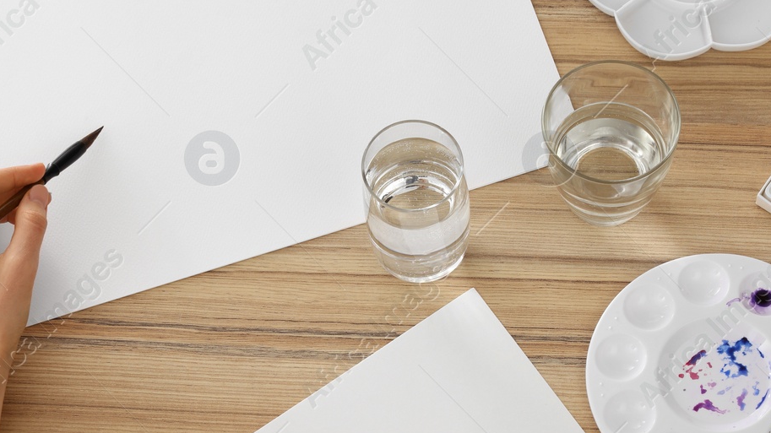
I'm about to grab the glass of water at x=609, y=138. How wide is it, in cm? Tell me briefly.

I'd say 8.8 cm.

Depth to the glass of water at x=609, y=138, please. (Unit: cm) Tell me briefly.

The depth is 73.7 cm.

